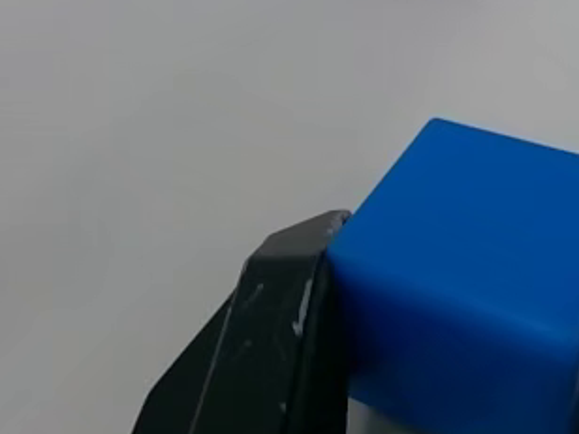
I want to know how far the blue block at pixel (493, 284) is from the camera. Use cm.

7.4 cm

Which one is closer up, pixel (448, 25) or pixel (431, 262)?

pixel (431, 262)

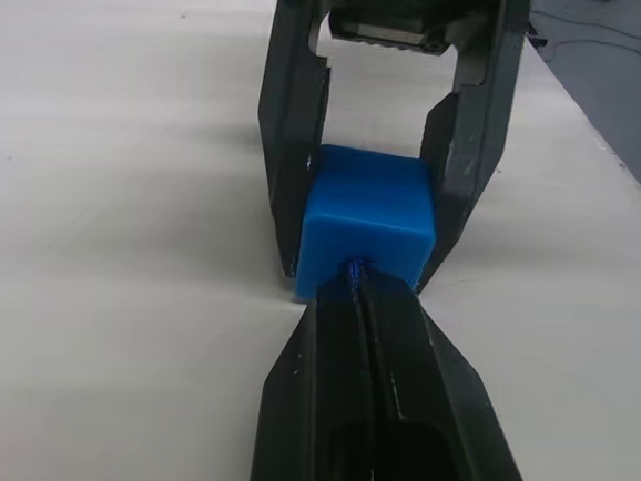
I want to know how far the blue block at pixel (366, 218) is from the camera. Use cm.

9.2 cm

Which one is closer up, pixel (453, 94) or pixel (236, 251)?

pixel (453, 94)

